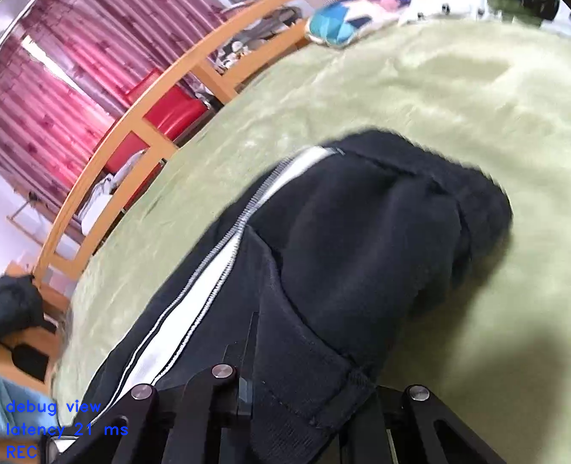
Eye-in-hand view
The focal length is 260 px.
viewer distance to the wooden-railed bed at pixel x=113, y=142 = 702 mm.
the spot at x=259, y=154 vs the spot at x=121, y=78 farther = The spot at x=121, y=78.
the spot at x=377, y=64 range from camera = 386 mm.
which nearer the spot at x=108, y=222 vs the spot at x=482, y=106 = The spot at x=482, y=106.
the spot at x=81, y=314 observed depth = 675 mm.
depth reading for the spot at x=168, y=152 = 809 mm.
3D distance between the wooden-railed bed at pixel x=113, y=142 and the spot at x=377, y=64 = 798 mm.
